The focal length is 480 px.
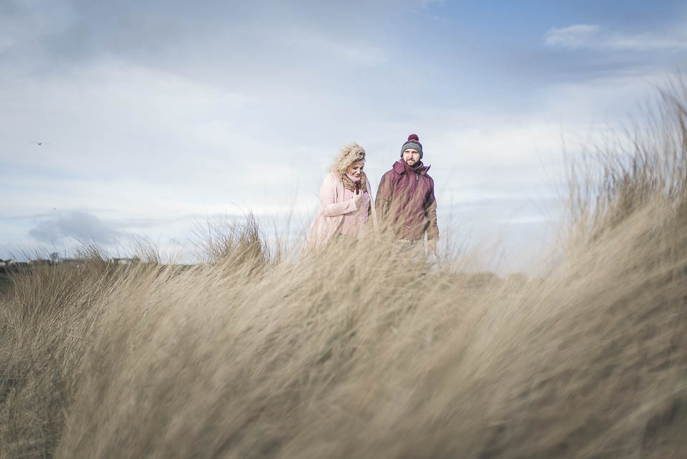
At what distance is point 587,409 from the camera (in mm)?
1724

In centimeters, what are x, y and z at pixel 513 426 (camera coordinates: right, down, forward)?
(61, 70, 172)

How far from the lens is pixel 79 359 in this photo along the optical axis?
11.1 feet

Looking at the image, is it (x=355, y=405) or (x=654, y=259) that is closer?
(x=355, y=405)

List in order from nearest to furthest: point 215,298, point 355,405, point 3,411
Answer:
point 355,405 < point 3,411 < point 215,298

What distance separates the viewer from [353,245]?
3.64 metres

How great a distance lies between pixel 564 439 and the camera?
5.52 feet

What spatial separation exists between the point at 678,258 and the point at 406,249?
65.2 inches

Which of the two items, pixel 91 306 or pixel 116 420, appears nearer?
pixel 116 420

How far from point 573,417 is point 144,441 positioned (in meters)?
1.56

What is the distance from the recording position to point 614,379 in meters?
1.87

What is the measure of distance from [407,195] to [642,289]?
8.56ft

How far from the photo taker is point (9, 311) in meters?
5.79

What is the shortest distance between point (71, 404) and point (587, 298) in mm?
2689

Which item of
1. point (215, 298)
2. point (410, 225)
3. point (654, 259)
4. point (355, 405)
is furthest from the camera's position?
point (410, 225)

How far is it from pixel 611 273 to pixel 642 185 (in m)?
0.86

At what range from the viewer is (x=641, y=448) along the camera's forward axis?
67.5 inches

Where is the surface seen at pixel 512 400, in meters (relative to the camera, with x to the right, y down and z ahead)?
(0.62, 0.63, 1.77)

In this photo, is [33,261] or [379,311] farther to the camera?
[33,261]

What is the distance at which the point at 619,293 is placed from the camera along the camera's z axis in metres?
2.10

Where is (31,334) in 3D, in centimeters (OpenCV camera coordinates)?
(-299, 100, 461)

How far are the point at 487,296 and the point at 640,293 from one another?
0.66 m

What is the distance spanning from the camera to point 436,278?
3113mm
